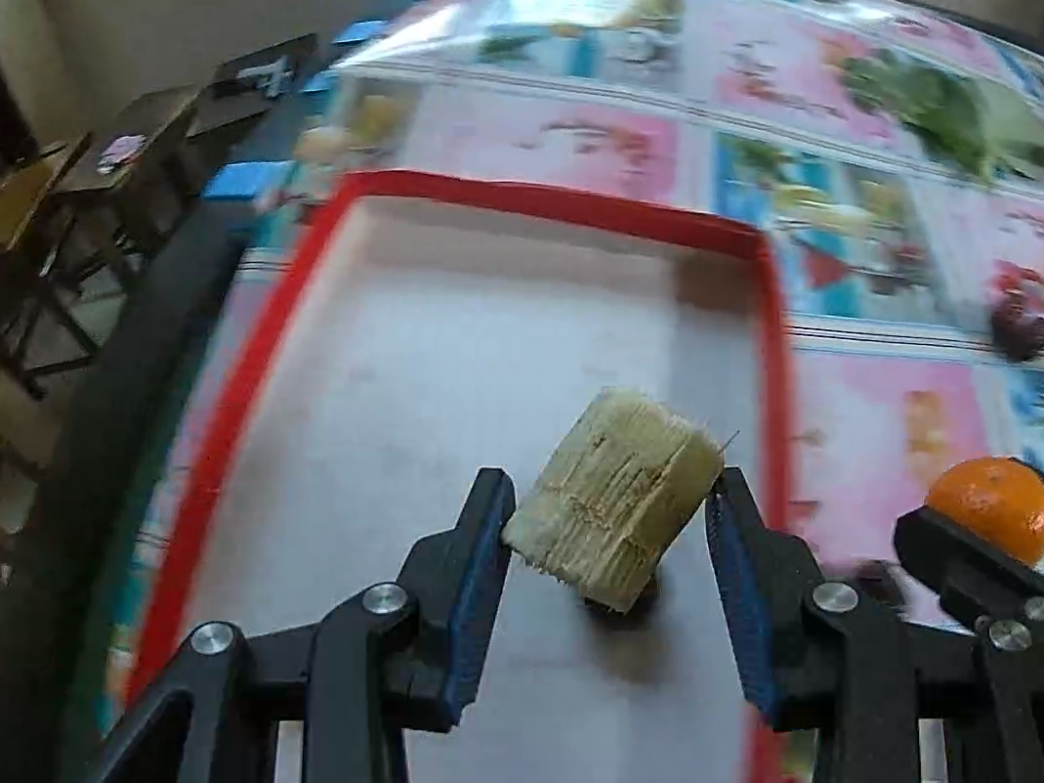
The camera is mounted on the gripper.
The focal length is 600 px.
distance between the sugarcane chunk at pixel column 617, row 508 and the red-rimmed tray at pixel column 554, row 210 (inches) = 6.9
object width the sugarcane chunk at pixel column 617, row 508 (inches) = 1.2
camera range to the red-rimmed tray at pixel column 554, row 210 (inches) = 10.2
